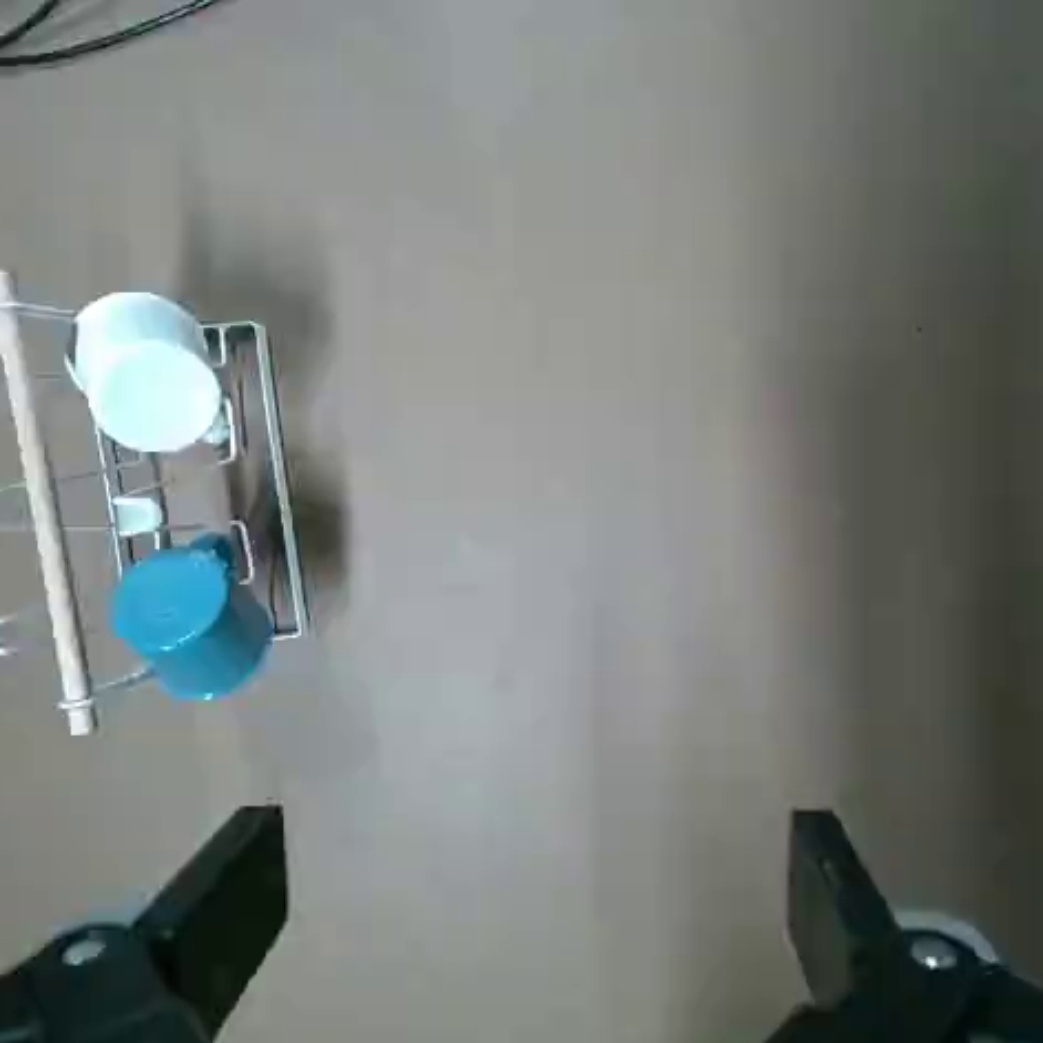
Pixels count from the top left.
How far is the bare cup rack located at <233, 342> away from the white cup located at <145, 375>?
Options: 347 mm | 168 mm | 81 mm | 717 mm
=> 168 mm
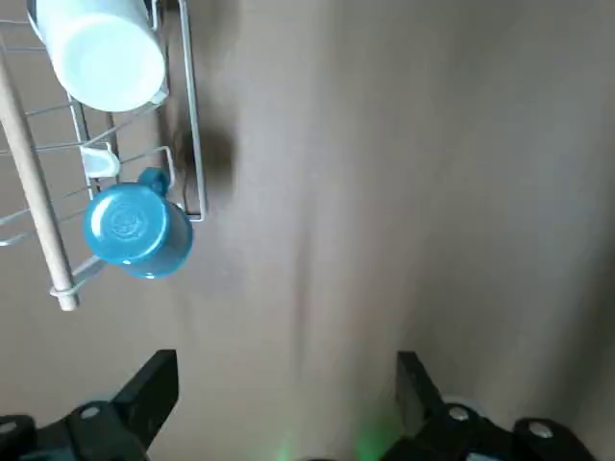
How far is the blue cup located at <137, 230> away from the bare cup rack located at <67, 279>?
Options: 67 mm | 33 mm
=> 67 mm
